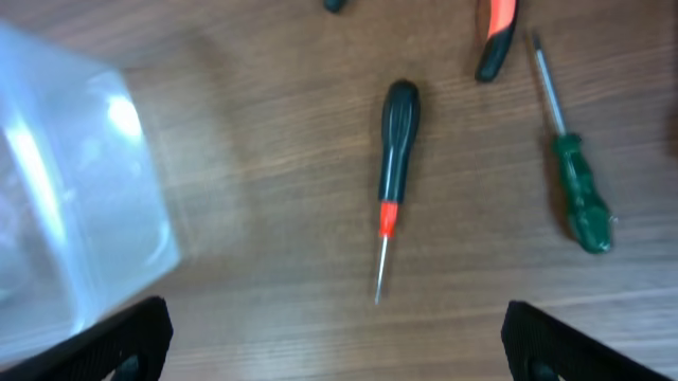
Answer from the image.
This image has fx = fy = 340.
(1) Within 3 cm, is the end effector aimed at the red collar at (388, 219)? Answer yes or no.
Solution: No.
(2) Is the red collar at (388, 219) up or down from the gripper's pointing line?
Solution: down
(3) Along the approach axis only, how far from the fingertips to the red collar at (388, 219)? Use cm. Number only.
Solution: 12.4
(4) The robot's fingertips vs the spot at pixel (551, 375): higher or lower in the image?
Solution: Higher.
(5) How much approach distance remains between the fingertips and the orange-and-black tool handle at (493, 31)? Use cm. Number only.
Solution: 14.7
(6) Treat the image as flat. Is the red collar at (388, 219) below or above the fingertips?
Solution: Above.
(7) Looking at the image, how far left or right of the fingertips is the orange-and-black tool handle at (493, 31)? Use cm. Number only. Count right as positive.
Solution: +9.0
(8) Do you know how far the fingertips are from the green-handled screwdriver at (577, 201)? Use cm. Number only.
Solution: 17.8
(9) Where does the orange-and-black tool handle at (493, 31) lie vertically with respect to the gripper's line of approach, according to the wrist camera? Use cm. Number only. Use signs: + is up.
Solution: +7.3
